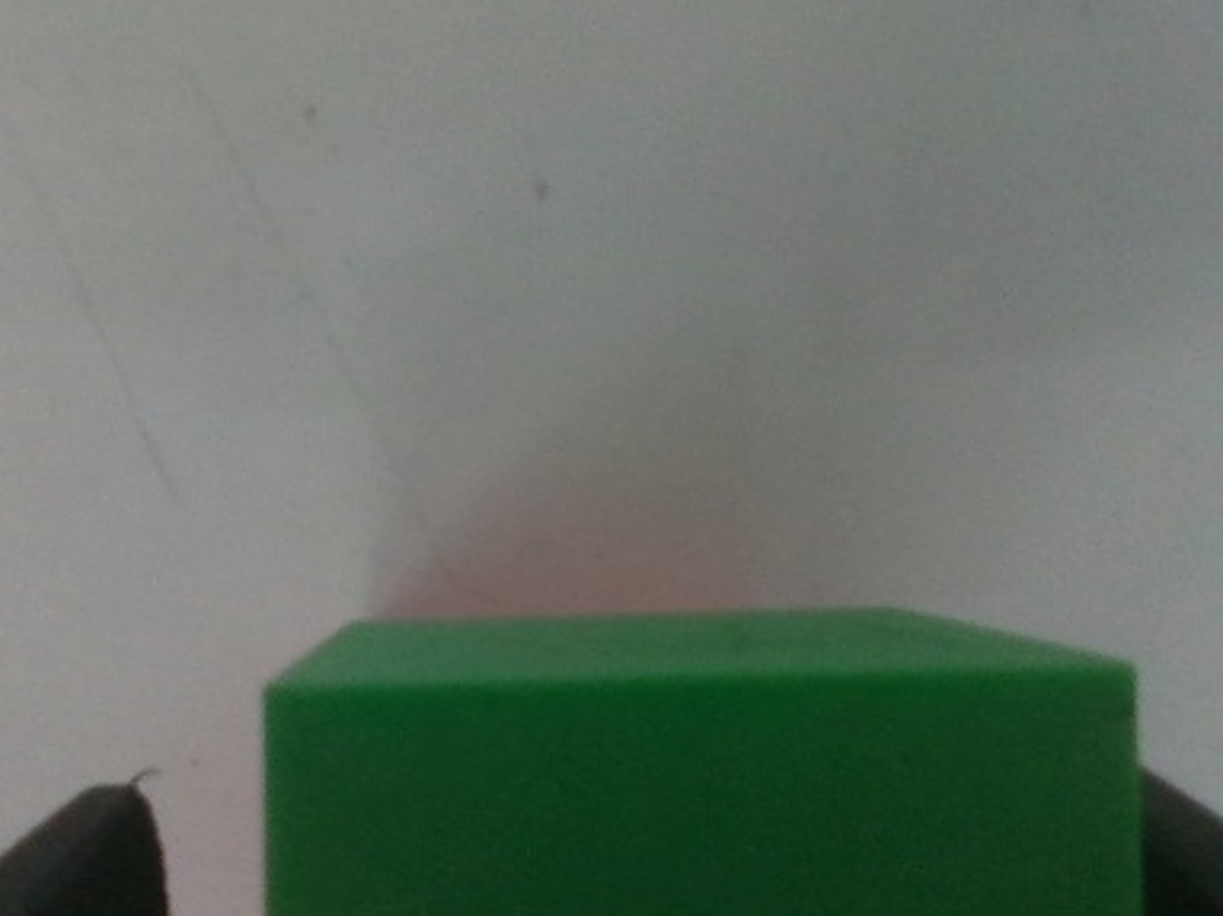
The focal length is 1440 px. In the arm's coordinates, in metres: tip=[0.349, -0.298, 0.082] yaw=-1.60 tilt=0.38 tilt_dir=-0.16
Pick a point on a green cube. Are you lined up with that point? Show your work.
Green cube: pixel (700, 840)
Where the gripper would land: (626, 859)
Error right in the picture ~ 0.003 m
Error up in the picture ~ 0.008 m
Picture right, in the arm's axes = (cos(yaw), sin(yaw)) = (cos(-1.60), sin(-1.60)) = (-0.029, -1.000)
Picture up, in the arm's axes = (-sin(yaw), cos(yaw)) = (1.000, -0.029)
Move = error right * picture right + error up * picture up = 0.003 * (-0.029, -1.000) + 0.008 * (1.000, -0.029) = (0.008, -0.003) m
Goal = tip + move = (0.349, -0.298) + (0.008, -0.003) = (0.357, -0.301) m
Length of the move = sqrt(0.008**2 + (-0.003)**2) = 0.009 m
Lined up (within 0.02 m)? 0.009 < 0.02, so yes
